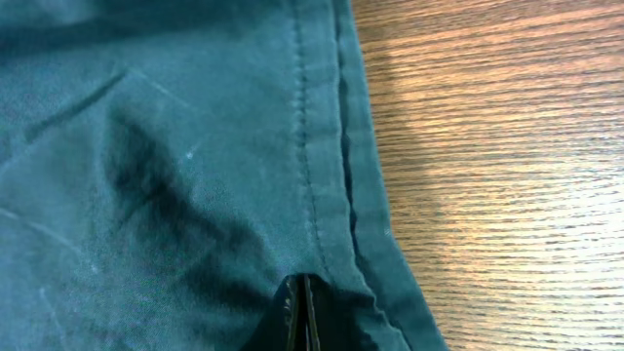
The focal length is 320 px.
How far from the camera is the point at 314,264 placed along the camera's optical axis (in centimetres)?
9.6

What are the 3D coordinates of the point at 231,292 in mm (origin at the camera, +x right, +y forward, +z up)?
(-26, 105, -39)

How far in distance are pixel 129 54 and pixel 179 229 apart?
6.6 cm

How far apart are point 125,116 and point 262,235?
6.8cm

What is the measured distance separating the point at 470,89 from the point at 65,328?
0.556 feet

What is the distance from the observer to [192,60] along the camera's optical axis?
4.26 inches

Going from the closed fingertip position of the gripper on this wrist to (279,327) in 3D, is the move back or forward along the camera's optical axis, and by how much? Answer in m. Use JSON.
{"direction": "back", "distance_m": 0.032}

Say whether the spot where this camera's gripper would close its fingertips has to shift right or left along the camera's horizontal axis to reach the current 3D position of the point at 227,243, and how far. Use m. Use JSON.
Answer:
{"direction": "left", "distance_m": 0.027}

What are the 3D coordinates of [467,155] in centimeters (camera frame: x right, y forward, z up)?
(4.5, 9.0, 0.5)

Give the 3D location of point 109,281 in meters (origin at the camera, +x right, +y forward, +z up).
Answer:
(-0.075, 0.118, -0.040)

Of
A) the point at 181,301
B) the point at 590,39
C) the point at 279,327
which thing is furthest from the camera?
the point at 181,301

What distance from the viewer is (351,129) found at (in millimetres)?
95

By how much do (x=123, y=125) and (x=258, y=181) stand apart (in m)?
0.058

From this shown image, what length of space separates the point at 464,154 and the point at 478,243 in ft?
0.084

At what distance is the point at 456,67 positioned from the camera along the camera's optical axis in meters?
0.090

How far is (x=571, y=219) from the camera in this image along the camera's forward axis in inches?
3.30

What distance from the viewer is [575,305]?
83 millimetres

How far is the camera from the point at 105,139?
11.7cm

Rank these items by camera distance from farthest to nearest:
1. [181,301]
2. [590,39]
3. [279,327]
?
[181,301] → [590,39] → [279,327]

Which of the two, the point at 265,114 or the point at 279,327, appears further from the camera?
the point at 265,114

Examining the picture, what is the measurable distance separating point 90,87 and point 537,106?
0.491 ft

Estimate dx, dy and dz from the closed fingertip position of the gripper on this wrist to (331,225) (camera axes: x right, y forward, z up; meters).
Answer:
(0.007, 0.000, 0.019)

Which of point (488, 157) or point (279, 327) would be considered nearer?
point (279, 327)

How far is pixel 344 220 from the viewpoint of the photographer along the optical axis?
0.310ft

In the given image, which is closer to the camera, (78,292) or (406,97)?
(406,97)

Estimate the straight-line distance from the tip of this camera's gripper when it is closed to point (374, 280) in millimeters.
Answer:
20

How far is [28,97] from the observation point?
4.93 inches
